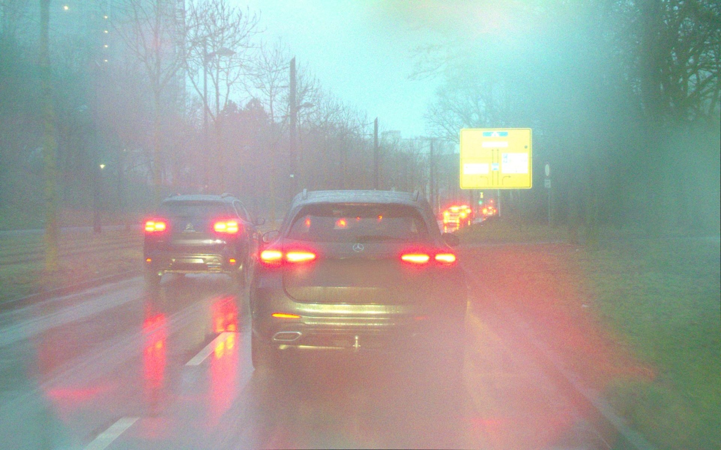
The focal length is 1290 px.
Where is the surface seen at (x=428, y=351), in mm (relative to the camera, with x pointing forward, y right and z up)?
(10101, 551, -1021)

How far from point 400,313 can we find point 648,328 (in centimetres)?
488

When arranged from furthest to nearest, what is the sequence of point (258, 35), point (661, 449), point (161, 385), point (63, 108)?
point (258, 35), point (63, 108), point (161, 385), point (661, 449)

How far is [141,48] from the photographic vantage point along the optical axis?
111 feet

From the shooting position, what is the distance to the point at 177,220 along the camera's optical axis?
22.2 m

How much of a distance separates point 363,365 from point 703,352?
348 cm

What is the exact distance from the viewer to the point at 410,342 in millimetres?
10093

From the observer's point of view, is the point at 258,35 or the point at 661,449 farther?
the point at 258,35

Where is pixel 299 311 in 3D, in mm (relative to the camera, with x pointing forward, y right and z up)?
(10136, -463, -709)

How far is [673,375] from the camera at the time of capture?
10.3 meters

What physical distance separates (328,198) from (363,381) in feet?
4.79

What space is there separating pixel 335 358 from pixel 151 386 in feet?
4.80

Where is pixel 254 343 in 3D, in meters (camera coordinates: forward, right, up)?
(10.08, -0.81, -0.96)

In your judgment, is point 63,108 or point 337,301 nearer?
point 337,301

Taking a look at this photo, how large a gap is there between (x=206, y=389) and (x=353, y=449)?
125 cm

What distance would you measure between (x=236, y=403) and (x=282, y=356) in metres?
0.52

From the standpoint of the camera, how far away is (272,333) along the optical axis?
33.3 ft

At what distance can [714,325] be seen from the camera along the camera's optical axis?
571 inches

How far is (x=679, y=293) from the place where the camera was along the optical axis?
1955 centimetres

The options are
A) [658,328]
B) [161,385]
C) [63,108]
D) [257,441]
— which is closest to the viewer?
[257,441]

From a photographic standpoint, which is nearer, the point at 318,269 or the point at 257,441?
the point at 257,441

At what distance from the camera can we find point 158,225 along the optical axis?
872 inches

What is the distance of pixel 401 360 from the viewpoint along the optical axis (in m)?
10.1
